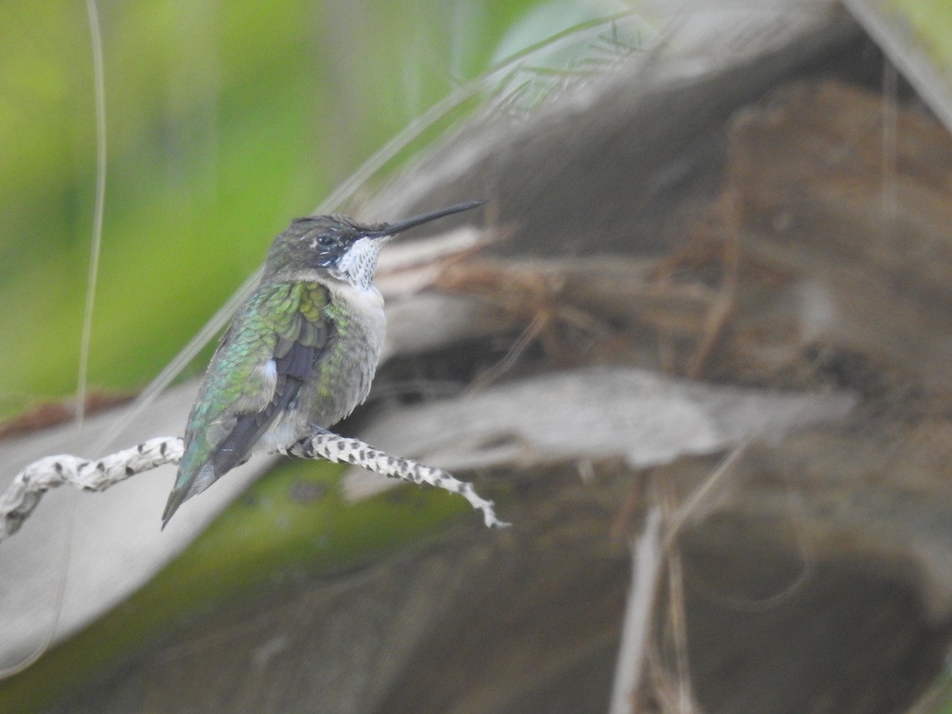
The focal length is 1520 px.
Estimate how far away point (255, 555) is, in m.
0.326
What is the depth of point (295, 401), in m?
0.237
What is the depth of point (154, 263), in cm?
34.2
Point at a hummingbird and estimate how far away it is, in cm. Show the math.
Location: (293, 347)
Opposite edges: (162, 527), (470, 201)
Apparent size = sqrt((470 - 162)**2 + (527 - 201)**2) = 448 px
True size ~ 7.2 cm
Distance = focal length * true size / apparent size = 1520 * 7.2 / 448 = 24.4 cm
